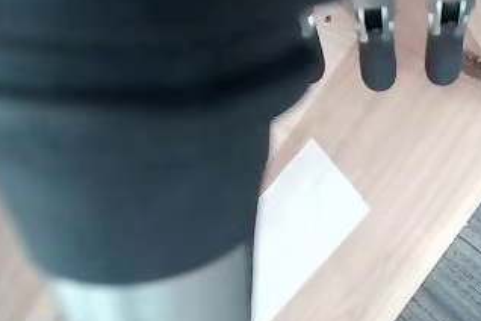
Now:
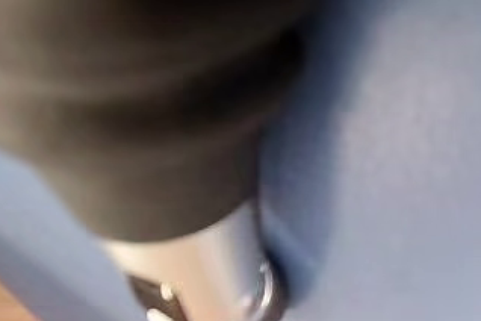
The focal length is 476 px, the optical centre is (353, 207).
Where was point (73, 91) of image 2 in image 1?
moved
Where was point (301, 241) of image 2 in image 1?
out of view
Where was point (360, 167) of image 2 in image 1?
out of view
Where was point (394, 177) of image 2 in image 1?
out of view
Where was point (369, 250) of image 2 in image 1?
out of view
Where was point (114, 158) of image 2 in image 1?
moved
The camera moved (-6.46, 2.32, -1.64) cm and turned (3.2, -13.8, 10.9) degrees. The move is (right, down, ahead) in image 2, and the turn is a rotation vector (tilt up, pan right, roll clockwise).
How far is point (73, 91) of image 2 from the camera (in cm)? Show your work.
In image 1: it moved, so can't triangulate
Depth by eye ≈ 5.5 cm
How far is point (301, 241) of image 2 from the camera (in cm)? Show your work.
In image 1: out of view, so can't triangulate
Depth by eye ≈ 8.4 cm
